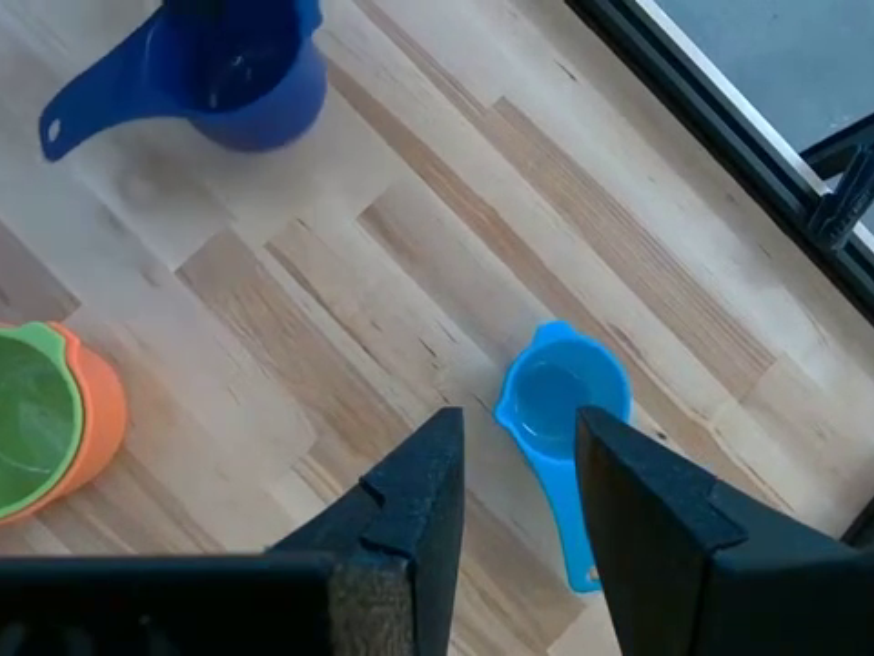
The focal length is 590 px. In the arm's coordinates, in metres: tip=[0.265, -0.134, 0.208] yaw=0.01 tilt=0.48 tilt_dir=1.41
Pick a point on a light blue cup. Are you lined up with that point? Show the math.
Light blue cup: pixel (563, 399)
Where the gripper would land: (455, 412)
Gap right in the image ≈ 0.056 m
Gap up in the image ≈ 0.006 m
Image right, in the arm's axes = (cos(yaw), sin(yaw)) = (cos(0.01), sin(0.01)) = (1.000, 0.010)
Image up, in the arm's axes = (-sin(yaw), cos(yaw)) = (-0.010, 1.000)
Move = gap right × image right + gap up × image up = 0.056 × (1.000, 0.010) + 0.006 × (-0.010, 1.000) = (0.056, 0.007) m
Target = tip + move = (0.265, -0.134) + (0.056, 0.007) = (0.321, -0.127) m
Length of the move = √(0.056² + 0.007²) = 0.056 m
Lined up (within 0.02 m)? 0.056 ≥ 0.02, so no
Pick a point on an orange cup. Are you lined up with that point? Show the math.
Orange cup: pixel (91, 423)
Where the gripper would land: (455, 412)
Gap right in the image ≈ -0.164 m
Gap up in the image ≈ -0.004 m
Image right, in the arm's axes = (cos(yaw), sin(yaw)) = (cos(0.01), sin(0.01)) = (1.000, 0.010)
Image up, in the arm's axes = (-sin(yaw), cos(yaw)) = (-0.010, 1.000)
Move = gap right × image right + gap up × image up = -0.164 × (1.000, 0.010) + (-0.004) × (-0.010, 1.000) = (-0.164, -0.006) m
Target = tip + move = (0.265, -0.134) + (-0.164, -0.006) = (0.101, -0.140) m
Length of the move = √((-0.164)² + (-0.006)²) = 0.164 m
Lined up (within 0.02 m)? 0.164 ≥ 0.02, so no
